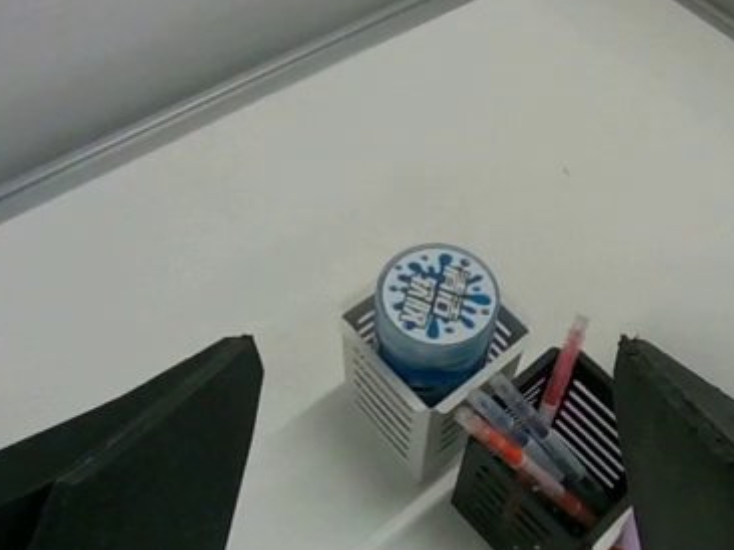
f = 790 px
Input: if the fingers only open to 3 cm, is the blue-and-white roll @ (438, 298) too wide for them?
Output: Yes.
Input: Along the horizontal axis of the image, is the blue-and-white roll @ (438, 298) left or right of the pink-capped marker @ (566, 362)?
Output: left
